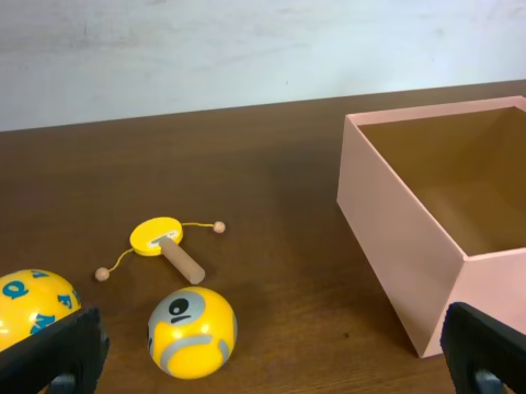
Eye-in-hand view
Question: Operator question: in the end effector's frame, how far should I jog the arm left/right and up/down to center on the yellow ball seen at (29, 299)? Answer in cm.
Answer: Left by 15.7 cm, down by 8.4 cm.

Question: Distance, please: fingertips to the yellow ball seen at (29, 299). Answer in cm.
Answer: Approximately 20.5 cm.

